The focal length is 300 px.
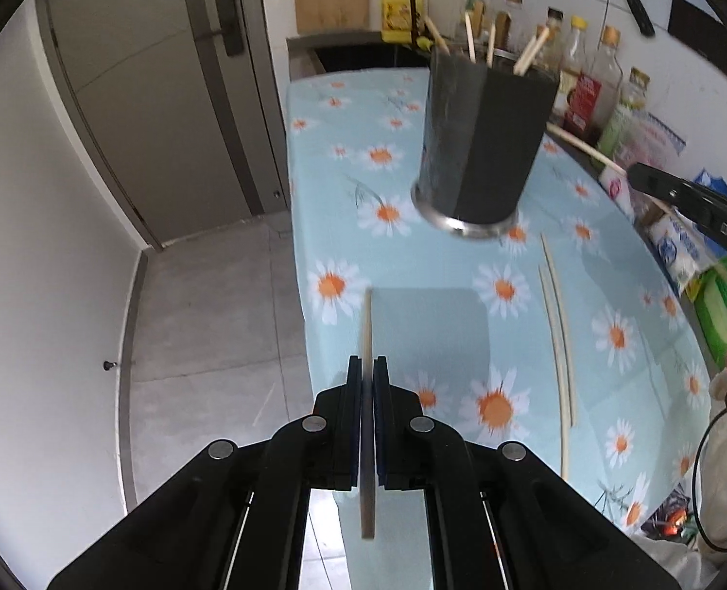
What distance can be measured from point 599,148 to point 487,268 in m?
0.360

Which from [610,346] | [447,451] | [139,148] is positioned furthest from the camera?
[139,148]

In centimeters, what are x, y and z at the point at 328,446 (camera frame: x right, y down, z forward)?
(-0.9, 4.0, 7.1)

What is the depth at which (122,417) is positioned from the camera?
912 mm

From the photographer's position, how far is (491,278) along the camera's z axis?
0.247m

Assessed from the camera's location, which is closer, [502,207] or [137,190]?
[502,207]

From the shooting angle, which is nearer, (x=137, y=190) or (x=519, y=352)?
(x=519, y=352)

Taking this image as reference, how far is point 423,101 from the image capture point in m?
0.449

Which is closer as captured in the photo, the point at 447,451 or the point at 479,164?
the point at 447,451

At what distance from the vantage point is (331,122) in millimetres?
402

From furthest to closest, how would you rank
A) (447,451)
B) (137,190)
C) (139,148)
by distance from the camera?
(137,190), (139,148), (447,451)

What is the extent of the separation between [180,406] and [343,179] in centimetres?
116.3

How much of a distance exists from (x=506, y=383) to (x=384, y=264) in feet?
0.463

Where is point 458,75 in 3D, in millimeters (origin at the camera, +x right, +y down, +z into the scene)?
(66, -153, 160)

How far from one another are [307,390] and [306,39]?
4.234 ft

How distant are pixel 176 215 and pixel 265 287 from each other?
0.665 meters

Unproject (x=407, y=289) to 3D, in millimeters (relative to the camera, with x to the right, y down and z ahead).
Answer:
(36, -5, 244)

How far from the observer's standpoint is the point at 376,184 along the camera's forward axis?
0.315 meters

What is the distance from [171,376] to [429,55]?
1535 mm

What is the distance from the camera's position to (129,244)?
125.6 cm

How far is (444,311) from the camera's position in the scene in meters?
0.232

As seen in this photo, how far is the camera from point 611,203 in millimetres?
308

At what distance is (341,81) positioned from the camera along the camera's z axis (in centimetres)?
51.5
